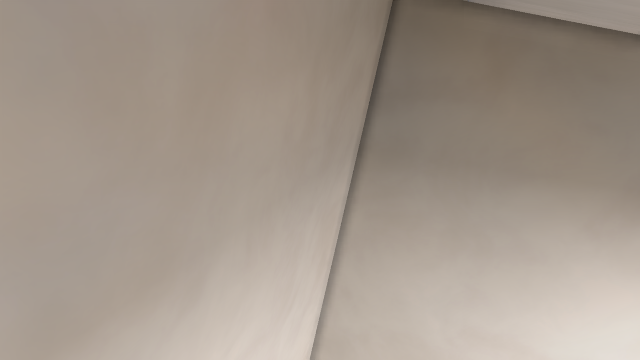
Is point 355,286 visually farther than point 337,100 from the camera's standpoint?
Yes

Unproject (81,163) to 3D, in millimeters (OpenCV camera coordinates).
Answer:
(-227, -16, 436)

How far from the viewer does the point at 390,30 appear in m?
1.354

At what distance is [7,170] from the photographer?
368mm

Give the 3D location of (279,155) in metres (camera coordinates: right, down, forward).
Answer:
(-0.078, -0.047, 0.890)

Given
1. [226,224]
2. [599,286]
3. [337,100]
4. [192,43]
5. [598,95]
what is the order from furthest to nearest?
[599,286], [598,95], [337,100], [226,224], [192,43]

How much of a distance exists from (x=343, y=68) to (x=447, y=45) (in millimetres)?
392

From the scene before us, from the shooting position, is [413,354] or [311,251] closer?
[311,251]

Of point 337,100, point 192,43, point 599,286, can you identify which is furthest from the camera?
point 599,286

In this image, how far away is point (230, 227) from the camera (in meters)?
0.785

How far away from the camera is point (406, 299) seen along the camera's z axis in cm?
160.6

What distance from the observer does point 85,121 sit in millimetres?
425

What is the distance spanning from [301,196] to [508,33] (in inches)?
28.34

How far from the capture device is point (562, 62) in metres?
1.217

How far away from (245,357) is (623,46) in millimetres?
1207

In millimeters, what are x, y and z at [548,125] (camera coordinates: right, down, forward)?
(634, -151, 1275)

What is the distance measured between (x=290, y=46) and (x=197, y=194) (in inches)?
12.14

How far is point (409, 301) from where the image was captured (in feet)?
5.261

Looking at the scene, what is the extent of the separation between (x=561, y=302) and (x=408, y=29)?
949 millimetres

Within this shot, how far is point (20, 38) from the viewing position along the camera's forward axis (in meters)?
0.344

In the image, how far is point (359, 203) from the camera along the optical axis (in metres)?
1.561

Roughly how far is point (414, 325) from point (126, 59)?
1.435 metres

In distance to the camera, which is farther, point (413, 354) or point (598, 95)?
point (413, 354)
